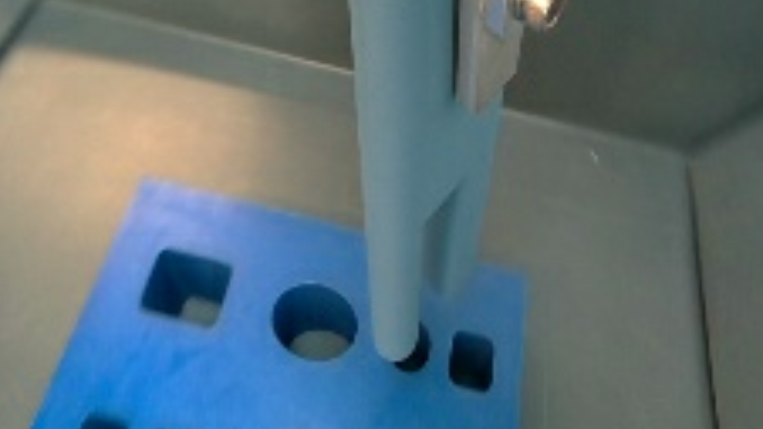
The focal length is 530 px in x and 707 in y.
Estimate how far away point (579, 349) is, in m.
0.335
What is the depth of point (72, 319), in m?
0.321
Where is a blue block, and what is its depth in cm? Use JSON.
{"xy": [146, 390], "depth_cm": 25.8}
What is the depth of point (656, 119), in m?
0.400
